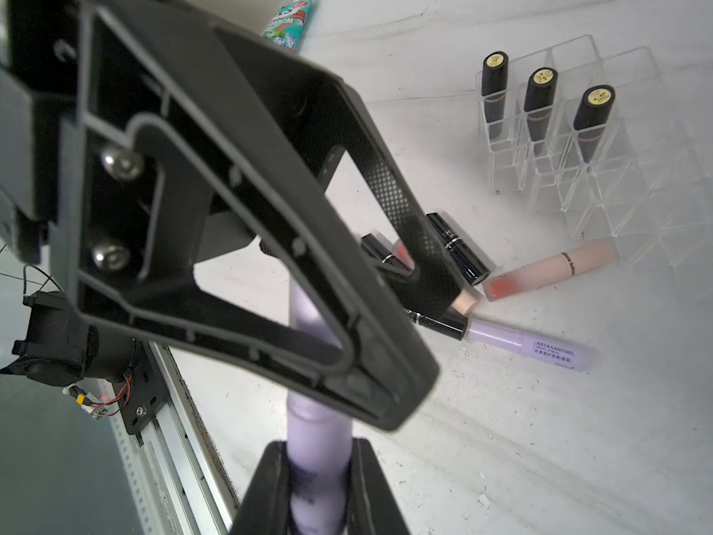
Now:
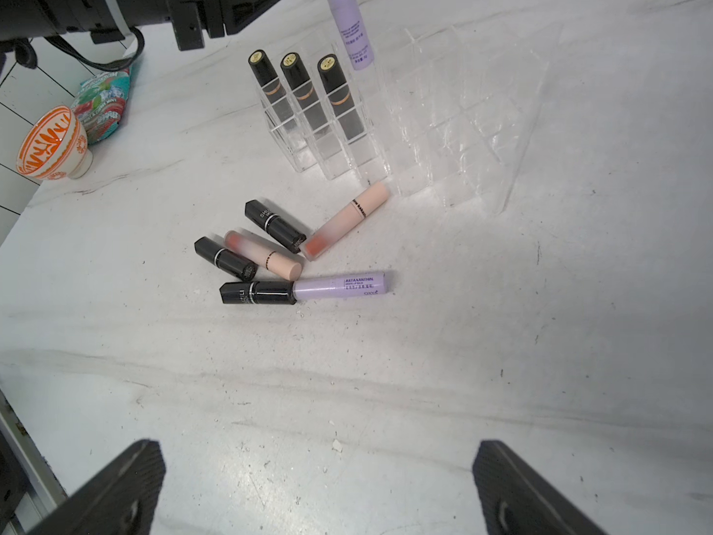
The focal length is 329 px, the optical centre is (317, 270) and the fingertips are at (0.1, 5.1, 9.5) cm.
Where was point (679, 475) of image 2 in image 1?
out of view
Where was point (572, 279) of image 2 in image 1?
out of view
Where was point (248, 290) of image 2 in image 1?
[417, 312]
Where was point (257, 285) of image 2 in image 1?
[426, 309]
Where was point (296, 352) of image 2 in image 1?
[453, 389]
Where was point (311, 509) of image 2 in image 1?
out of view
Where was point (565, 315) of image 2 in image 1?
out of view
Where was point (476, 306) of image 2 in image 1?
[699, 429]
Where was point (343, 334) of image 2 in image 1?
[513, 392]
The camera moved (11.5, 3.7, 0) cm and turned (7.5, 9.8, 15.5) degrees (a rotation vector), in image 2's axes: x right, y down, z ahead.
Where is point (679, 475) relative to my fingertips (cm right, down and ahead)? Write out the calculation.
Match in image 1: out of view, so can't triangulate
Depth ≈ 18.1 cm
Right of the camera ≈ 20.0 cm
Down from the camera ≈ 10.5 cm
From the fingertips = (right, down, depth) - fingertips = (20.0, 10.5, 18.1) - (0.1, 5.1, 9.5) = (19.9, 5.4, 8.6) cm
Between the fingers? no
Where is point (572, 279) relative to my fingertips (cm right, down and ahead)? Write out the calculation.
Match in image 1: out of view, so can't triangulate
Depth ≈ 23.0 cm
Right of the camera = (x - centre x) × depth / focal length = (572 - 317) × 23.0 / 329 = 17.8 cm
Down from the camera = (y - centre y) × depth / focal length = (279 - 270) × 23.0 / 329 = 0.6 cm
From the fingertips = (right, down, depth) - fingertips = (17.8, 0.6, 23.0) - (0.1, 5.1, 9.5) = (17.7, -4.5, 13.5) cm
Between the fingers? no
